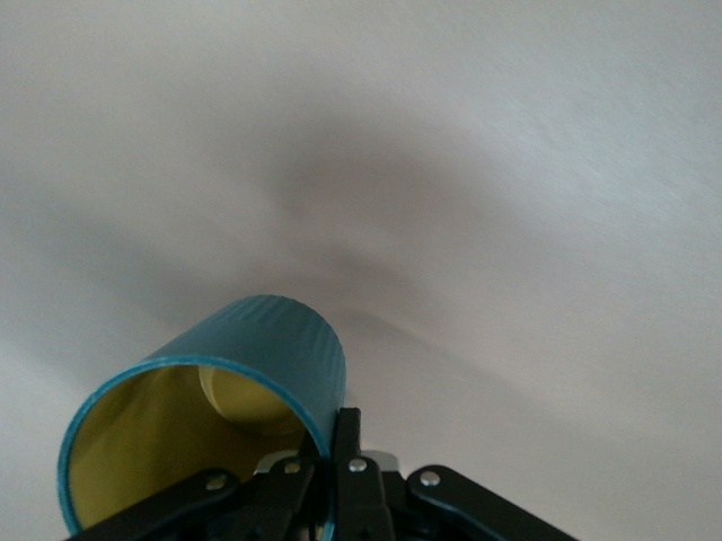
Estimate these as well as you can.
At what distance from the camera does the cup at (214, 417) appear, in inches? 8.2
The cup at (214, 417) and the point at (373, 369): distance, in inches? 3.7
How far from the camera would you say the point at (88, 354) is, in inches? 11.9
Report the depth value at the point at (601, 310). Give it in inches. 8.8
